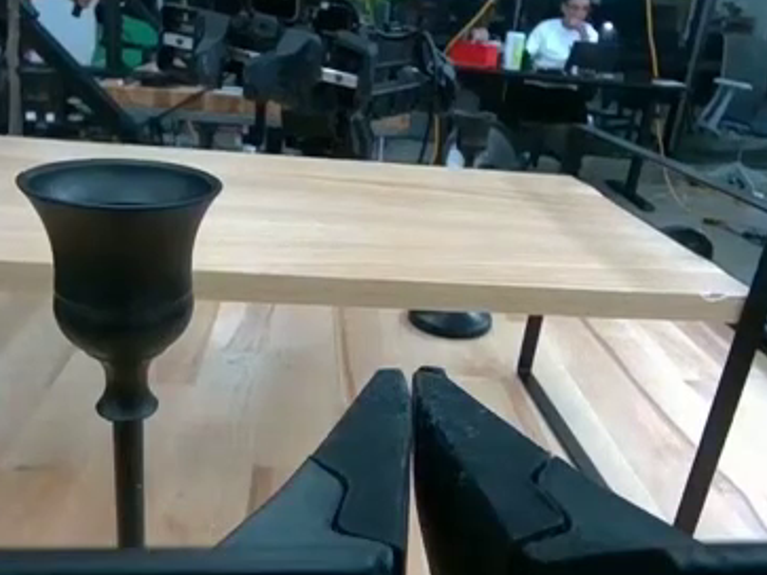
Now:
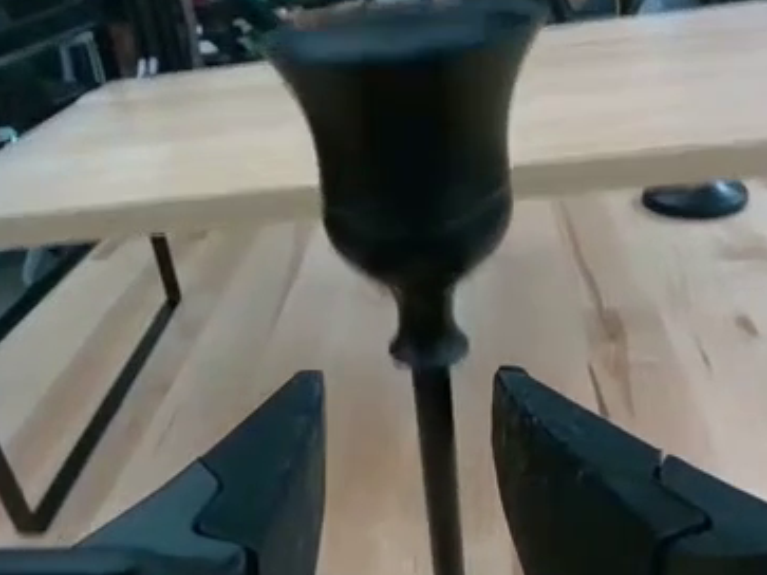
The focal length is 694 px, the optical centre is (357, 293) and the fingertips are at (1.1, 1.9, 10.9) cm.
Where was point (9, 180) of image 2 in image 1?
out of view
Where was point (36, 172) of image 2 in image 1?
out of view
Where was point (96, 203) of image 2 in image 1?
out of view
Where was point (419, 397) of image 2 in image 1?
[116, 445]
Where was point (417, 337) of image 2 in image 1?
[120, 397]
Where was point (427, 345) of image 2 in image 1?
[128, 403]
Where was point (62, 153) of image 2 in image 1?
out of view
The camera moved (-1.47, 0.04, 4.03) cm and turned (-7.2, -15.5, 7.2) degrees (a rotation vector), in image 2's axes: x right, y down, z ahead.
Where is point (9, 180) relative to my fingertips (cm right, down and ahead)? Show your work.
Same point in image 1: out of view, so can't triangulate
Depth ≈ 25.3 cm
Right of the camera = (x - centre x) × depth / focal length = (9 - 357) × 25.3 / 694 = -12.7 cm
Down from the camera = (y - centre y) × depth / focal length = (180 - 293) × 25.3 / 694 = -4.1 cm
Offset = (right, down, depth) - fingertips = (-12.7, -4.1, 25.3) - (1.1, 1.9, 10.9) = (-13.8, -6.0, 14.4) cm
Between the fingers? no
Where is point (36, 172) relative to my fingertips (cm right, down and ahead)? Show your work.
Same point in image 1: out of view, so can't triangulate
Depth ≈ 25.6 cm
Right of the camera = (x - centre x) × depth / focal length = (36 - 357) × 25.6 / 694 = -11.8 cm
Down from the camera = (y - centre y) × depth / focal length = (172 - 293) × 25.6 / 694 = -4.5 cm
Offset = (right, down, depth) - fingertips = (-11.8, -4.5, 25.6) - (1.1, 1.9, 10.9) = (-12.9, -6.4, 14.7) cm
Between the fingers? no
